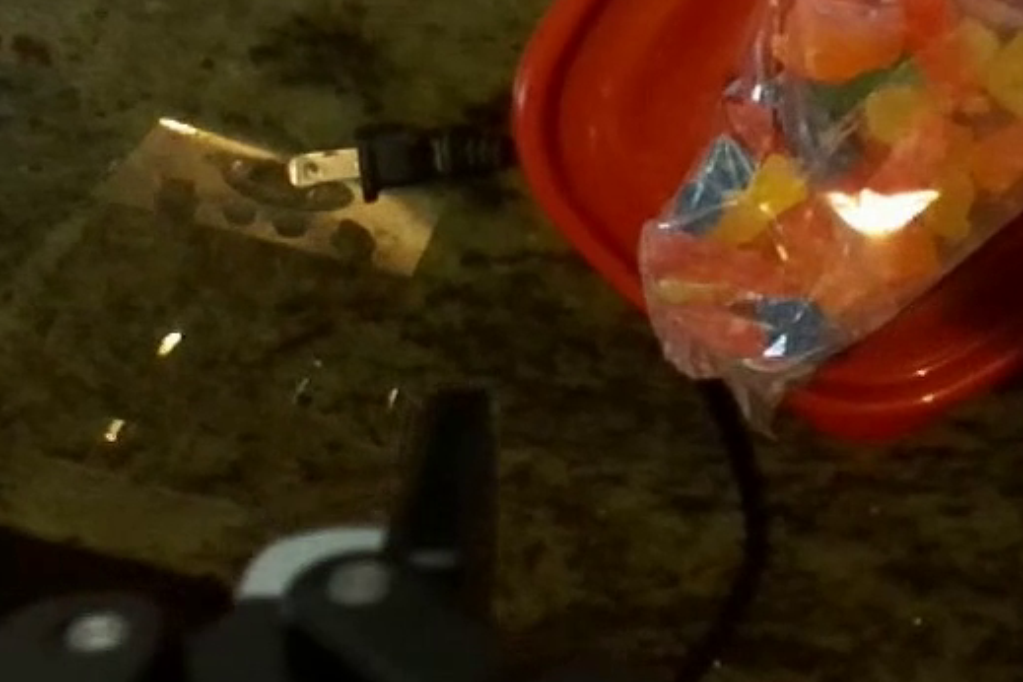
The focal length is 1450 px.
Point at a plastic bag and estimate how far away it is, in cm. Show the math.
Position in the image: (933, 85)
Edges: (759, 18), (964, 255)
Size in the image = √((964 − 759)² + (255 − 18)²) = 313 px
True size ≈ 7.2 cm
Depth = focal length × true size ÷ size in the image = 1450 × 7.2 ÷ 313 = 33.4 cm
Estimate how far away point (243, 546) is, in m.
0.469
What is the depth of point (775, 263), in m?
0.335
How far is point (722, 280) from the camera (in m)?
0.340
